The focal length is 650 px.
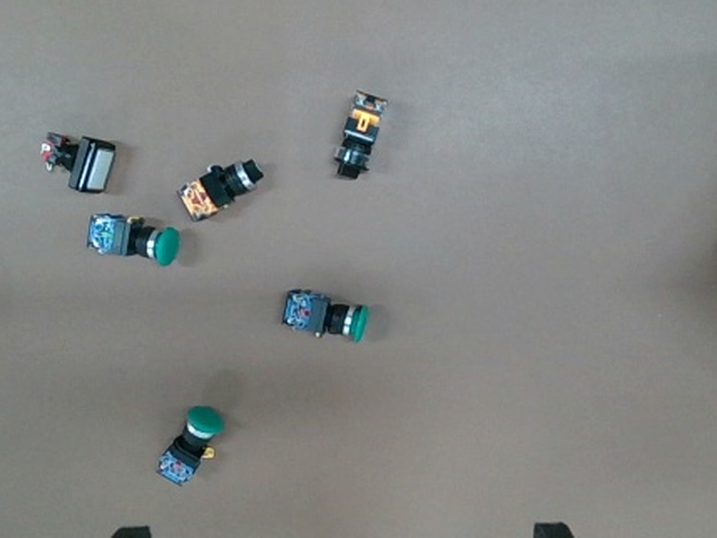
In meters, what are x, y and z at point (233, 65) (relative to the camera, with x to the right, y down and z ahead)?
(-0.117, -0.190, 0.622)

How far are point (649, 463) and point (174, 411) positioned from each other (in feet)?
1.62

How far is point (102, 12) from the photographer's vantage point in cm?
62.5

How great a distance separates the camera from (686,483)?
64.5 cm

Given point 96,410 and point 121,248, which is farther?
point 96,410

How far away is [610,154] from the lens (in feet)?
1.99

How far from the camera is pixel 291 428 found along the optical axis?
0.67 m

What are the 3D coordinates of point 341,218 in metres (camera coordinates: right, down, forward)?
(-0.016, -0.049, 0.634)

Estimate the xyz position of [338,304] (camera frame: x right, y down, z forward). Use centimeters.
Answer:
(-1.9, 3.5, 62.8)

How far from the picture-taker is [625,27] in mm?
591

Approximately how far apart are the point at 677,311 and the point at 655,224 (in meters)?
0.09

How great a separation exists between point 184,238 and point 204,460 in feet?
0.77

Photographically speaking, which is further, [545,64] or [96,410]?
[96,410]

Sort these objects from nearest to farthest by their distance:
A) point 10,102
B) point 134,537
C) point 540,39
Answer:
point 134,537 → point 540,39 → point 10,102

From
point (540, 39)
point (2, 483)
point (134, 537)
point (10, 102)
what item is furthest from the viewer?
point (2, 483)

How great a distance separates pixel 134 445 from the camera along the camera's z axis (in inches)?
26.86

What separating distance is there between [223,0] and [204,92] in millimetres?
85

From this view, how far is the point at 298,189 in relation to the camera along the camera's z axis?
0.63 metres

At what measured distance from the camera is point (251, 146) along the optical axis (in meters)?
0.63

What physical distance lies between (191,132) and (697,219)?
0.49 meters

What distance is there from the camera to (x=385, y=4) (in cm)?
60.4

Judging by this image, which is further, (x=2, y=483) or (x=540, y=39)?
(x=2, y=483)

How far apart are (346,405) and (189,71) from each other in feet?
1.18
